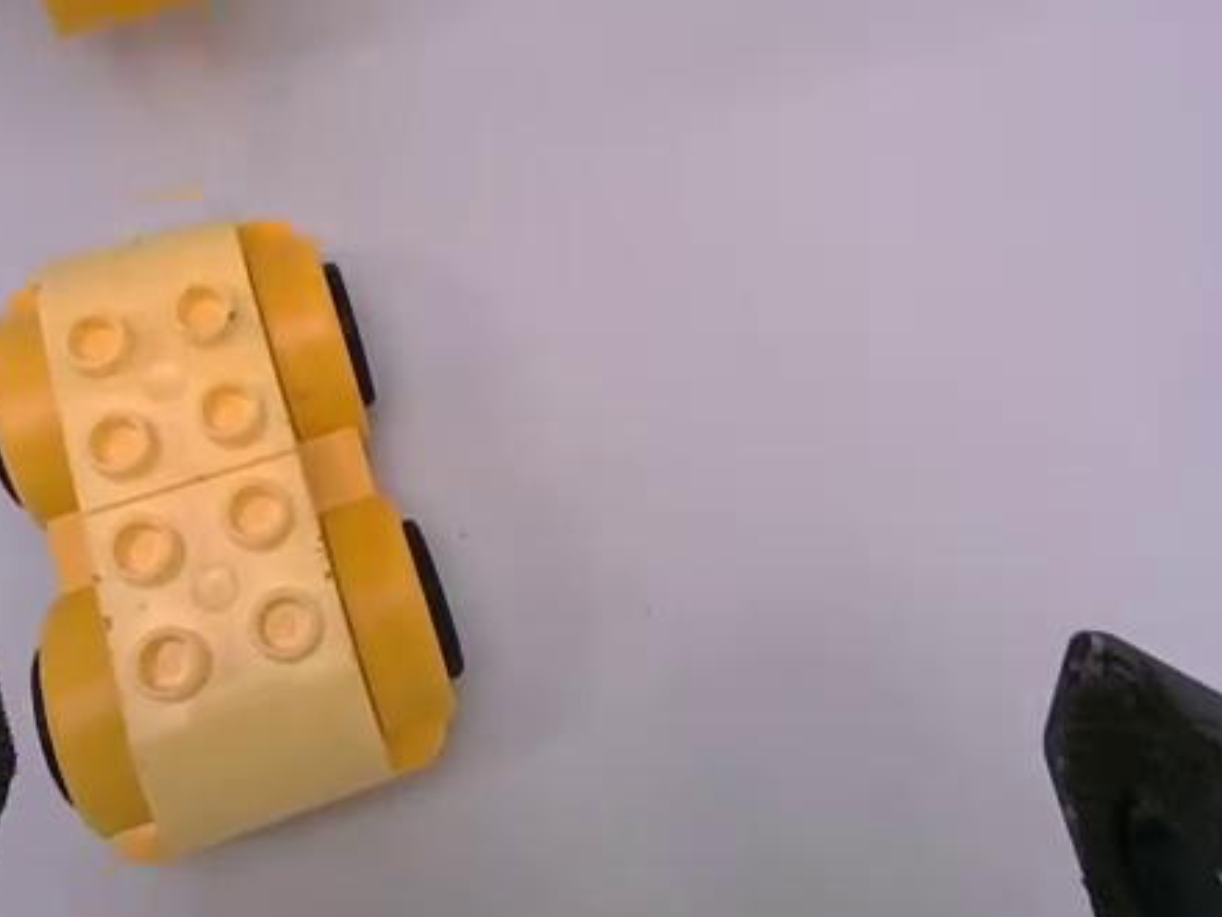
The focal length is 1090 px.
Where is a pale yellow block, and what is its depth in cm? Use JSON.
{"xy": [165, 384], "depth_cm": 16.0}
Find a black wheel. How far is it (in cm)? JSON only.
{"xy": [412, 532], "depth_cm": 17.1}
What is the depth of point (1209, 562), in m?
0.204
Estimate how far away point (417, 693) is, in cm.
15.8
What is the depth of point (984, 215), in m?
0.228
